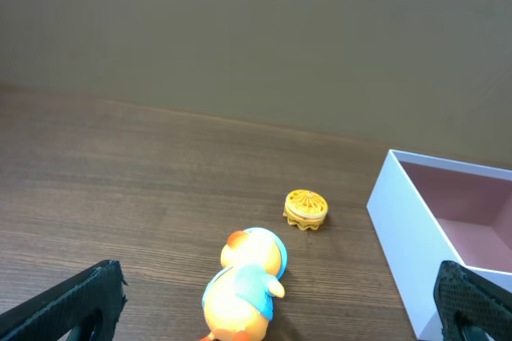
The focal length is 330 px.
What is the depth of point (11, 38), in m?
0.54
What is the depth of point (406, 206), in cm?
33.6
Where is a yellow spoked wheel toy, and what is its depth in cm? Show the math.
Location: (305, 205)
Edges: (287, 200), (323, 219)
Size in pixels = √((323 - 287)² + (219 - 200)²) = 41 px
Actual size ≈ 4.8 cm
Distance = focal length · actual size / size in pixels = 330 · 4.8 / 41 = 38.6 cm
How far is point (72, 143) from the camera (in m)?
0.45
